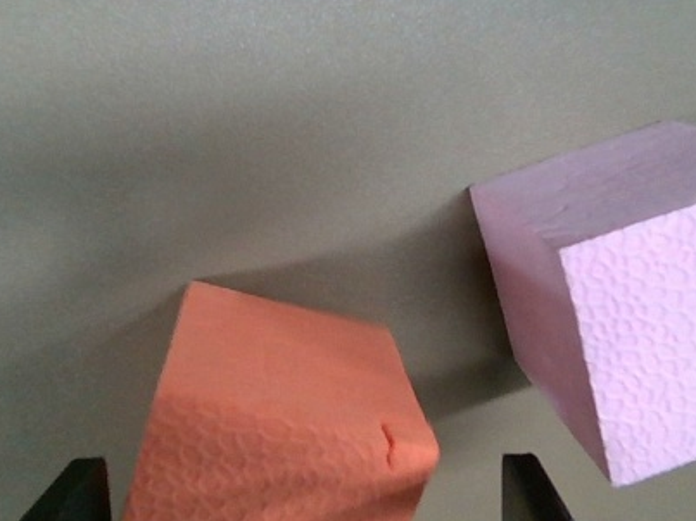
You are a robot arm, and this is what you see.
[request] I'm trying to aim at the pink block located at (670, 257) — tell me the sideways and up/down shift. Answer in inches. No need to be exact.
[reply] right 3 in; up 2 in
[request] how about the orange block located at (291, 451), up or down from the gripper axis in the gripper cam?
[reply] up
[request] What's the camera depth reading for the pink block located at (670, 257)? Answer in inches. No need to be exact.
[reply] 5 in
